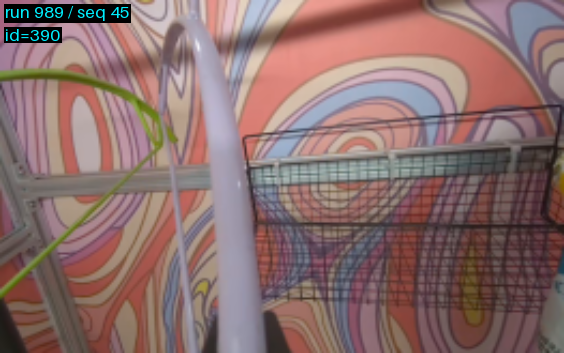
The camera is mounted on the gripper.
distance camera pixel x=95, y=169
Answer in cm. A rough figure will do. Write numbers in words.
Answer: Forty-nine centimetres
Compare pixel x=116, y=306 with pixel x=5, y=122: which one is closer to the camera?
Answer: Pixel x=5, y=122
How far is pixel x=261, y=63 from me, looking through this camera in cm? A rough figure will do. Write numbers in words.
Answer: Forty-two centimetres
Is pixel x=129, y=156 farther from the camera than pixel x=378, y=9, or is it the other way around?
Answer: Pixel x=129, y=156
